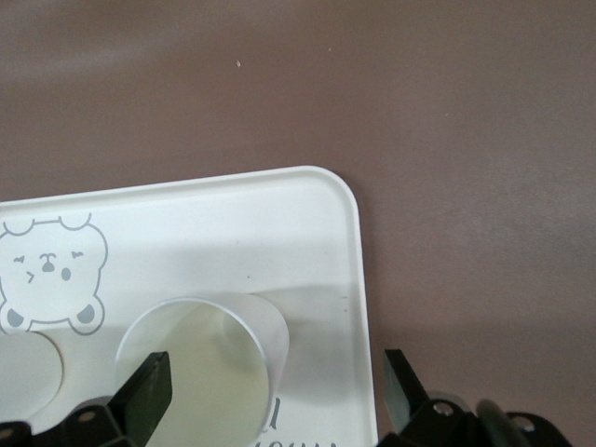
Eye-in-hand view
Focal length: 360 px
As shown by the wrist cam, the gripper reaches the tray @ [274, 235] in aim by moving up.
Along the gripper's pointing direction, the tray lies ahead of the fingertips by 3 in.
